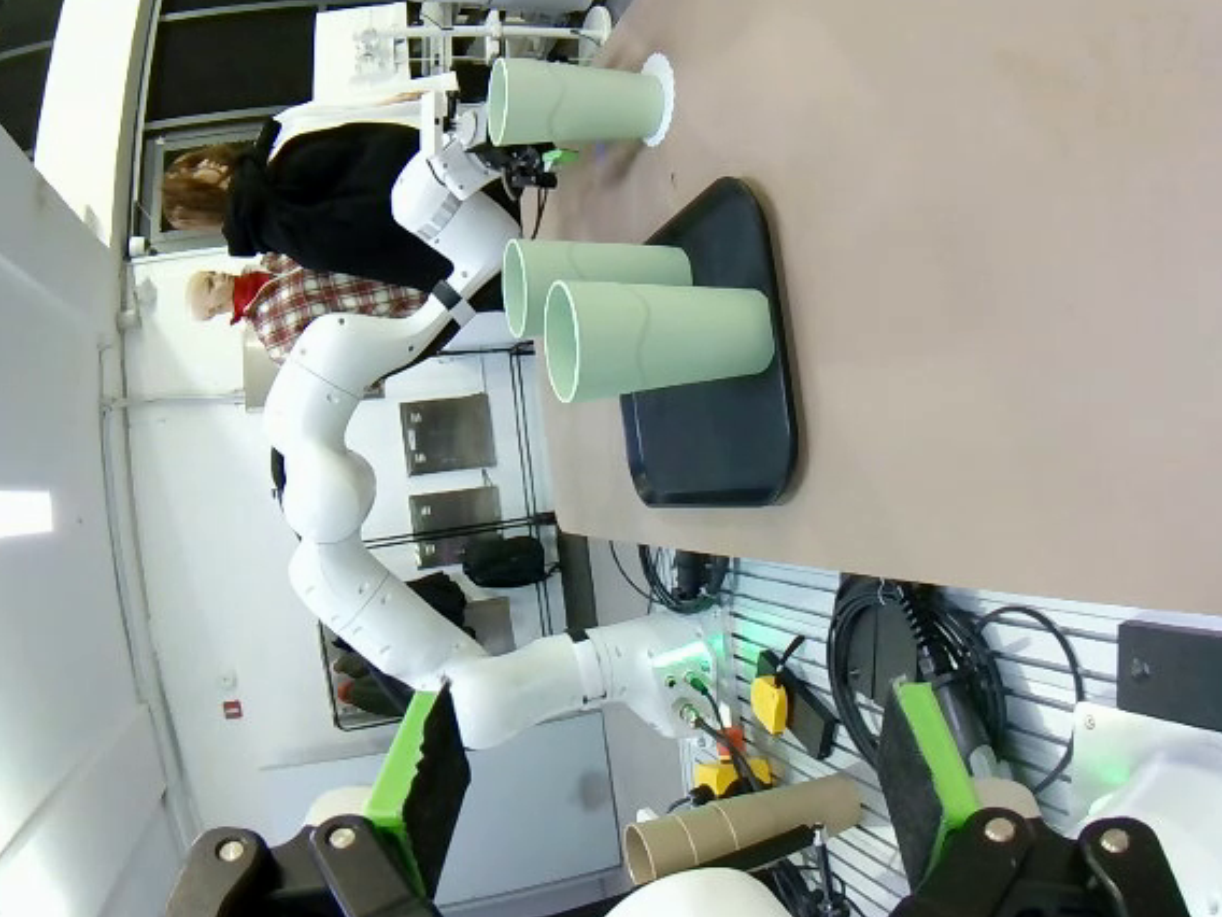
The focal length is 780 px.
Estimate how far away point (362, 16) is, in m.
2.706
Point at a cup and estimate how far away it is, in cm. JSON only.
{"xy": [620, 336], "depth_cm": 51.3}
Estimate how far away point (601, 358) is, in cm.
51.2
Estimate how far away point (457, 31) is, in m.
2.625
